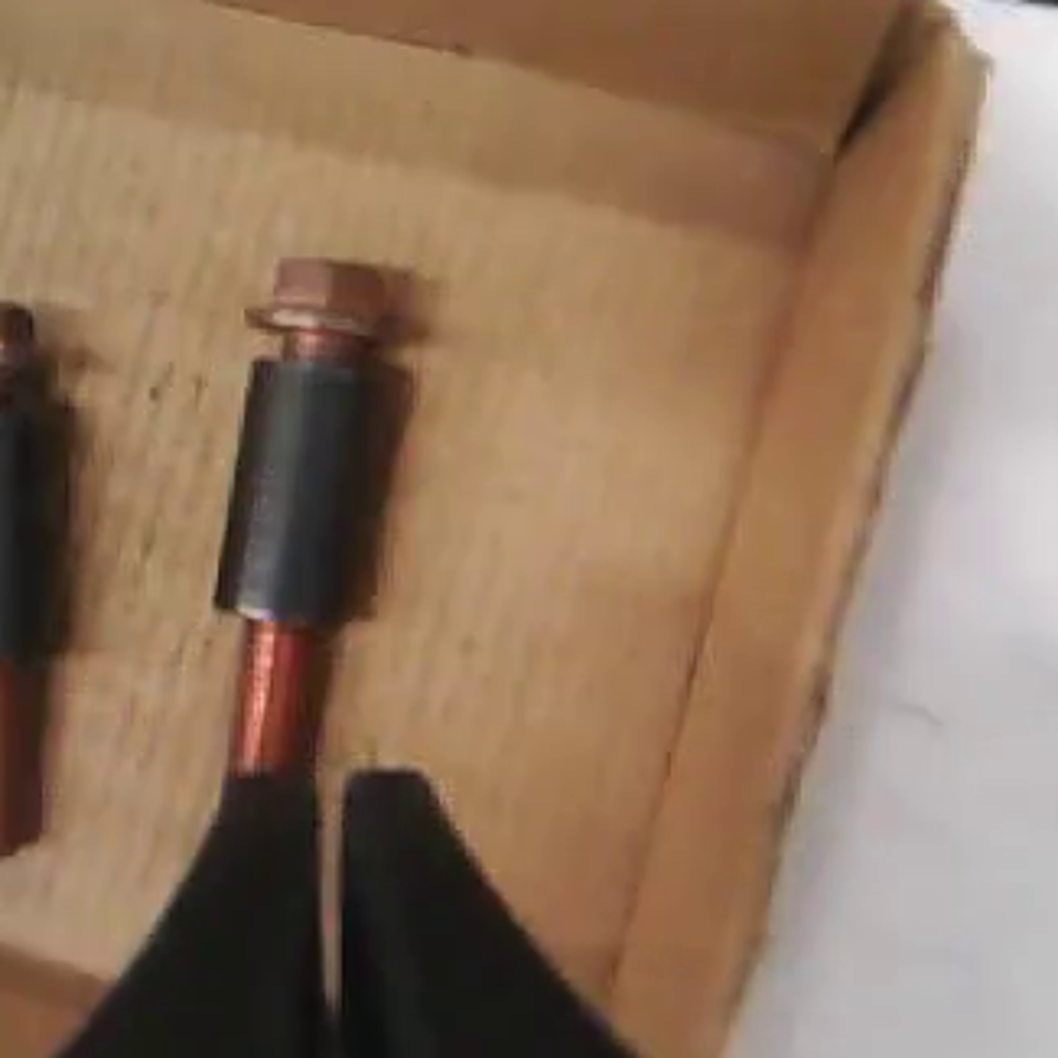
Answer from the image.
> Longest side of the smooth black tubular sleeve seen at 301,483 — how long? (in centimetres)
3.5 cm
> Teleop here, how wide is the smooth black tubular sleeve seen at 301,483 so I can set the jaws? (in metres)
0.018 m
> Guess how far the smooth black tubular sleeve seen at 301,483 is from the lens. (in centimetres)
21.2 cm
